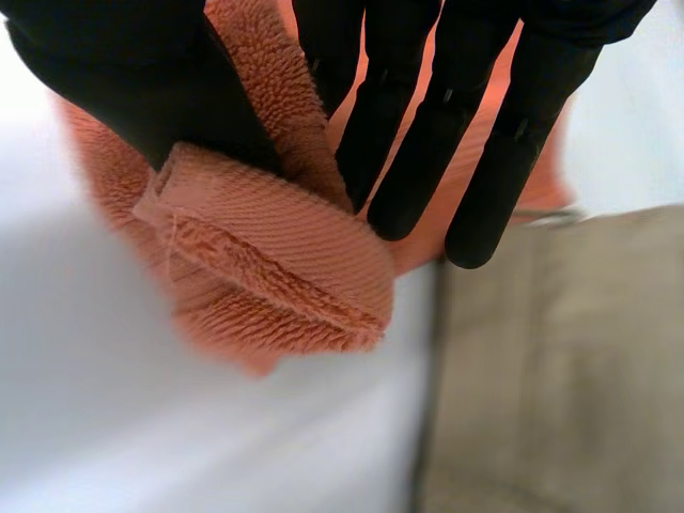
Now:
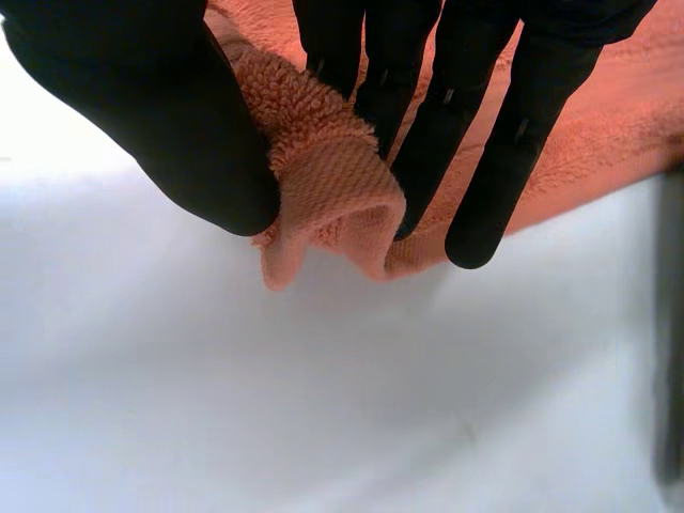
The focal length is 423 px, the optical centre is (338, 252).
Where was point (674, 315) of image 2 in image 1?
[430, 407]
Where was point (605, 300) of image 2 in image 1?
[368, 396]
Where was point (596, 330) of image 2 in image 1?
[358, 427]
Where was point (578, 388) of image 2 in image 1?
[334, 488]
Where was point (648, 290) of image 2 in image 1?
[409, 383]
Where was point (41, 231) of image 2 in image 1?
out of view
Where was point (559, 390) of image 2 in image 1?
[315, 492]
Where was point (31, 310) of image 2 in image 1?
out of view
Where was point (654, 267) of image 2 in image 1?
[417, 361]
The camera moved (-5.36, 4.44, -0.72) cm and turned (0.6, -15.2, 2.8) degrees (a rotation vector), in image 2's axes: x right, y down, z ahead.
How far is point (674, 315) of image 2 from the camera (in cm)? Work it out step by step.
In image 1: (430, 407)
Lens distortion: small
Corrected for the turn = (430, 407) rotated by (-0.6, 15.2, -2.8) degrees = (567, 420)
Shift in x = 567 - 674 = -107 px
Pixels from centre = 567 - 338 = 229 px
Depth = (focal length * move right - pixels from centre * move ahead) / shift = (423 * (-5.36) - 229 * (-0.72)) / (-107) = (-2267.28 - (-164.88)) / (-107) = -2102.4 / (-107) = 19.6 cm
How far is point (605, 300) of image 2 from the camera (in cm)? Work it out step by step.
In image 1: (368, 396)
Lens distortion: small
Corrected for the turn = (368, 396) rotated by (-0.6, 15.2, -2.8) degrees = (494, 405)
Shift in x = 494 - 605 = -111 px
Pixels from centre = 494 - 338 = 156 px
Depth = (focal length * move right - pixels from centre * move ahead) / shift = (423 * (-5.36) - 156 * (-0.72)) / (-111) = (-2267.28 - (-112.32)) / (-111) = -2154.96 / (-111) = 19.4 cm
